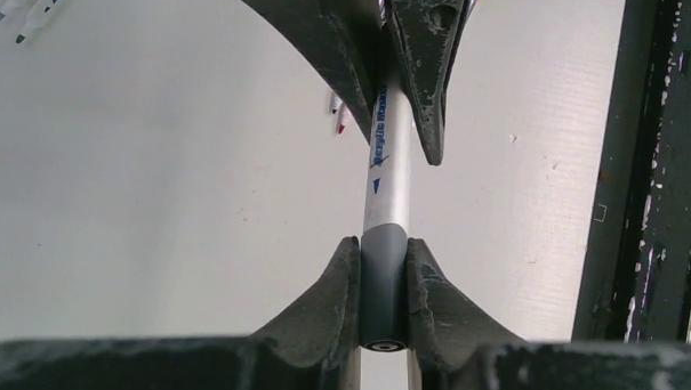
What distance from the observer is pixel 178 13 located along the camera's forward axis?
38.2cm

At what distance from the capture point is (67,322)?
386 mm

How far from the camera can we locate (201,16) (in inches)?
15.00

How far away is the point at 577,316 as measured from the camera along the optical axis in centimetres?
36.5

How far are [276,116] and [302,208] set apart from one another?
0.235ft

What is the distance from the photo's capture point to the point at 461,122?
369 millimetres

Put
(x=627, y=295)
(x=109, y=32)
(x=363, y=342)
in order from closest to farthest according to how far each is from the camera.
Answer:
(x=363, y=342) → (x=627, y=295) → (x=109, y=32)

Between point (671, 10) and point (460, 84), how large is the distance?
0.179 m

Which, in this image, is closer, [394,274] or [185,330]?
[394,274]

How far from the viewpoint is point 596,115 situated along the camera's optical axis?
36.2cm

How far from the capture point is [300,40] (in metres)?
0.135

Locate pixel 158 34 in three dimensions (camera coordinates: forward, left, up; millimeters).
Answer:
(383, 140, 121)

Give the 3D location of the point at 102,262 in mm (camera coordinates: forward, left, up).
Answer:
(385, 180, -51)

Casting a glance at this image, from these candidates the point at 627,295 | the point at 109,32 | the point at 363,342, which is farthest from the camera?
the point at 109,32

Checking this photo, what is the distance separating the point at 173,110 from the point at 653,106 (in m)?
0.371

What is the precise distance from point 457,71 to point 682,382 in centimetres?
36.1

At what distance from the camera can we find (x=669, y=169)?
0.356 meters

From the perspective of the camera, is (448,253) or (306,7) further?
(448,253)

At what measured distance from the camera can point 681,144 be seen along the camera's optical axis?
356 millimetres

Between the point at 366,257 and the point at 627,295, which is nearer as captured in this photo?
the point at 366,257

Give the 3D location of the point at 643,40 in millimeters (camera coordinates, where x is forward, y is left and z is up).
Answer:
(364, -236, 122)

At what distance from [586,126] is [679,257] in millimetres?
125

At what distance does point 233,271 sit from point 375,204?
0.267 meters
